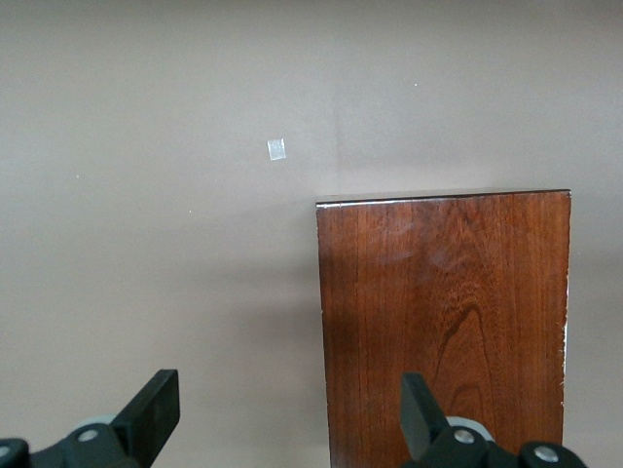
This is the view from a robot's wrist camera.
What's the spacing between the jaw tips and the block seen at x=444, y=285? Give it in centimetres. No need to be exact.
26 cm.

